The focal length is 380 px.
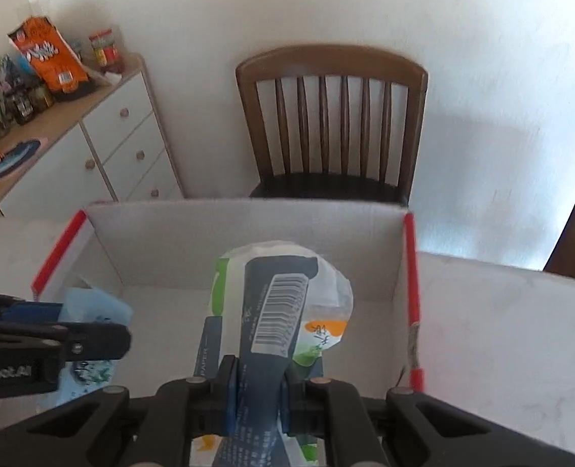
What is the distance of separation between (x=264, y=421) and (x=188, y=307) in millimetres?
237

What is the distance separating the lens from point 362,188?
36.29 inches

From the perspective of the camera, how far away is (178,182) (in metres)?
1.09

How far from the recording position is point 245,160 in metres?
1.04

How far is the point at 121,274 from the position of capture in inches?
13.05

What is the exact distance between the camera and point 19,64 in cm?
72.5

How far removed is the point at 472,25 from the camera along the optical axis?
25.82 inches

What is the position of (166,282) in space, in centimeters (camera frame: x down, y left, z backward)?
(4.2, 10.8, -33.0)

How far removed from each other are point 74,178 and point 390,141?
2.266ft

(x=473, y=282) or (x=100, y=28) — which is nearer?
(x=473, y=282)

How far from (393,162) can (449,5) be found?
1.338 feet

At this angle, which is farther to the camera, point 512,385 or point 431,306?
point 431,306

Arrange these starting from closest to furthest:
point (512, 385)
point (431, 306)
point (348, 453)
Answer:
point (348, 453), point (512, 385), point (431, 306)

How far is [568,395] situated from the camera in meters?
0.23

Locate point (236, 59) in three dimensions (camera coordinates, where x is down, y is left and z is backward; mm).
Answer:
(-412, 114, -828)

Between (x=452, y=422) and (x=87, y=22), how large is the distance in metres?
1.06

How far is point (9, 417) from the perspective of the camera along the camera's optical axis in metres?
0.19

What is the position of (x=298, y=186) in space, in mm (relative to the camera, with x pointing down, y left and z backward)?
(-115, -27, -935)

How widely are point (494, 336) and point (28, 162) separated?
0.72 metres

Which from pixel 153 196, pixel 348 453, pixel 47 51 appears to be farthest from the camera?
pixel 153 196

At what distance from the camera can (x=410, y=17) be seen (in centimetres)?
68.5

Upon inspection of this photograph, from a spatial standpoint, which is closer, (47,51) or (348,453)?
(348,453)

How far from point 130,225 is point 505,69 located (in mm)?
825
